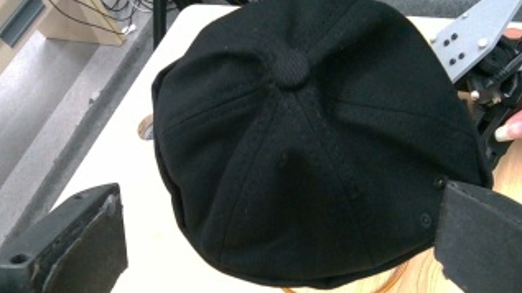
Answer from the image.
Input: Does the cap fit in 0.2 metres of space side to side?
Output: Yes
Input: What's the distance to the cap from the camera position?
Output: 0.157 metres
